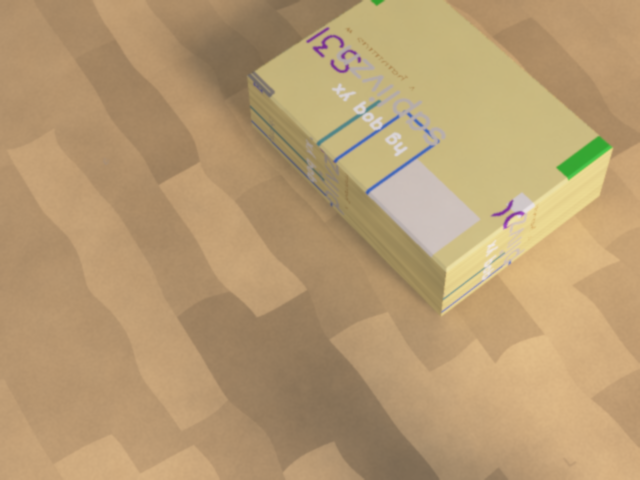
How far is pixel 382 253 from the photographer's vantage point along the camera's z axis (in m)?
0.42

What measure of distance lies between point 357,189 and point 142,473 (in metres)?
0.10

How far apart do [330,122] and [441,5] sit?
57 mm

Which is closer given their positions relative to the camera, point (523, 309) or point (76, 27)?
point (523, 309)

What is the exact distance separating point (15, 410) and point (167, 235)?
2.77 inches

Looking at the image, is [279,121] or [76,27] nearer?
[279,121]

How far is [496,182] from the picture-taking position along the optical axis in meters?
0.40

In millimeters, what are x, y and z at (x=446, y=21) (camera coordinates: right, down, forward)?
(39, -68, 435)

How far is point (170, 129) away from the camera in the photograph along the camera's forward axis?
449 mm

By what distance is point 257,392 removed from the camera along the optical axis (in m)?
0.40

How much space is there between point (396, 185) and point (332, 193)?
0.03m

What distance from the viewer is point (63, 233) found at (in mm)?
430

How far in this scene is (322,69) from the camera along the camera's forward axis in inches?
16.77

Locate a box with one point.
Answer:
(428, 142)

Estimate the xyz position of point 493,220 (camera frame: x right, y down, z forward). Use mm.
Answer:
(49, -6, 397)

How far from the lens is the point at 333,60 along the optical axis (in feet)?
1.40

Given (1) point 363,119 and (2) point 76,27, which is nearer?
(1) point 363,119

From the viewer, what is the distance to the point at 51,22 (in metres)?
0.47
